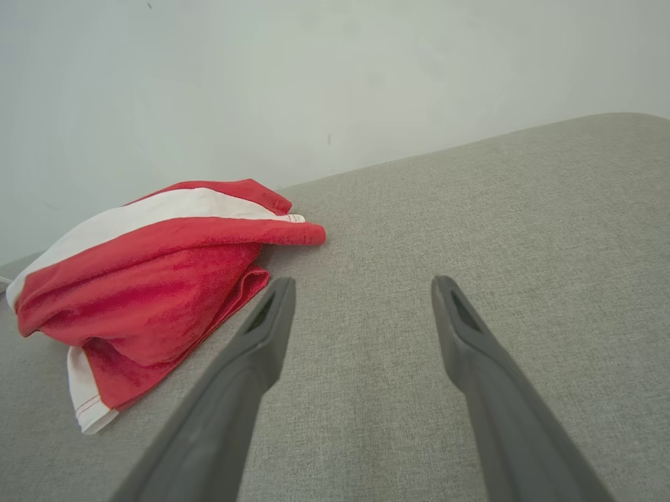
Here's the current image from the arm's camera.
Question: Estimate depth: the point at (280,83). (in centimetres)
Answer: 53.1 centimetres.

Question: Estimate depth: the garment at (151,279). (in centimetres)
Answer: 24.6 centimetres.

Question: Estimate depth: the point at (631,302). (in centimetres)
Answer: 18.2 centimetres.

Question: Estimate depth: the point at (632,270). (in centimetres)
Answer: 19.7 centimetres.

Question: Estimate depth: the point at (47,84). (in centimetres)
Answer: 56.3 centimetres.

